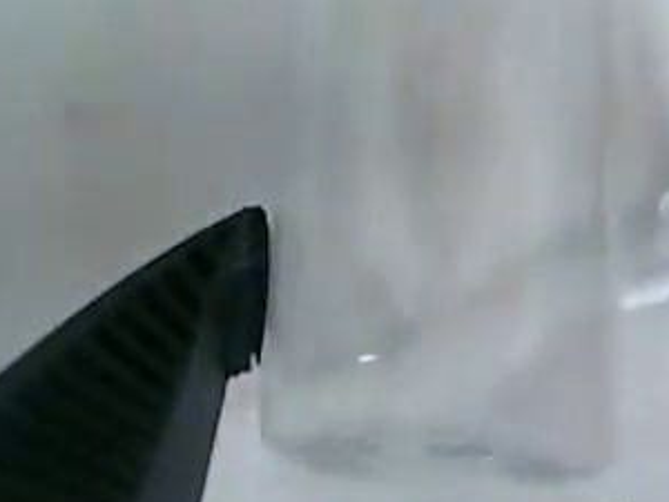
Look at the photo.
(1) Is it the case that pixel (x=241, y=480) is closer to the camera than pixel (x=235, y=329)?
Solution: No.
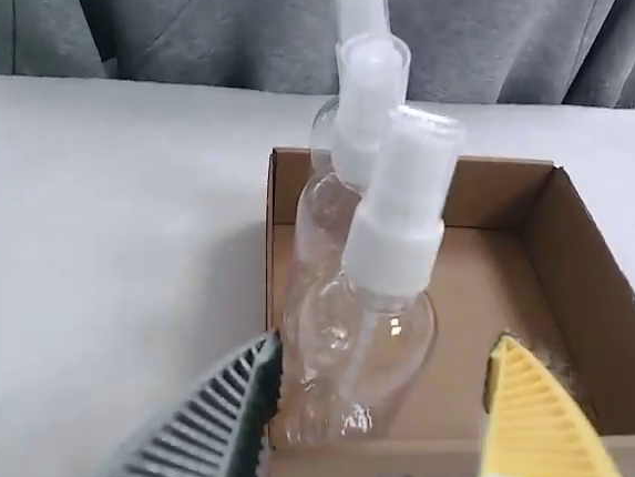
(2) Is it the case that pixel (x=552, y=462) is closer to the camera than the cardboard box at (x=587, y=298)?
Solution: Yes.
